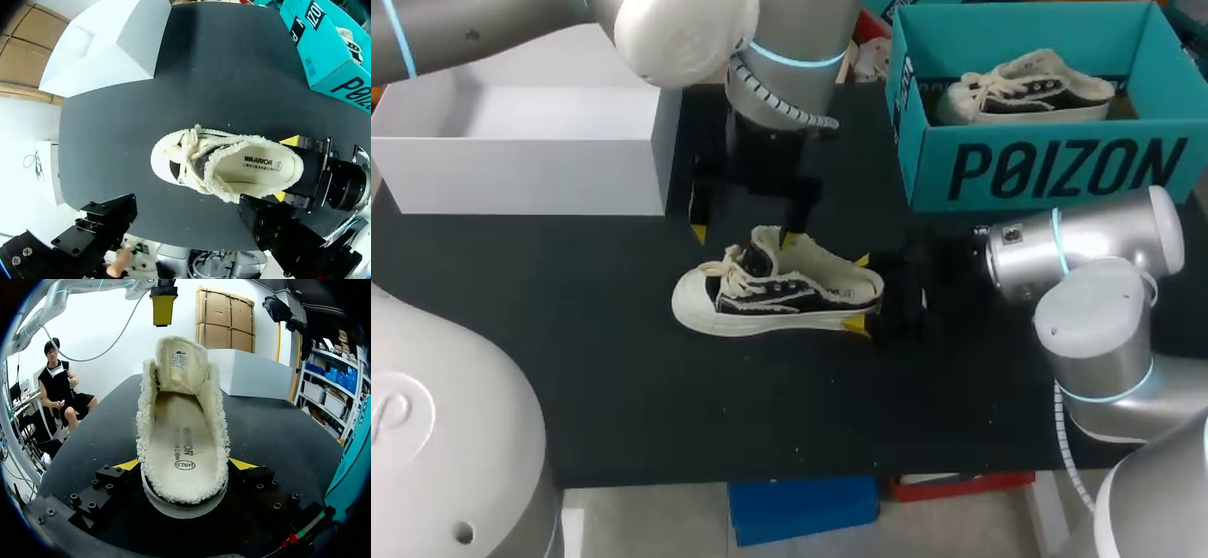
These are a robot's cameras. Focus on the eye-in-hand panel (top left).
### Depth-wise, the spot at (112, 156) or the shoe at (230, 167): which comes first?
the shoe at (230, 167)

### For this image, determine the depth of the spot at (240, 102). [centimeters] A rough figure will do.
25 centimeters

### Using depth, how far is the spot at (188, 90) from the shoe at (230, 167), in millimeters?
168 millimeters

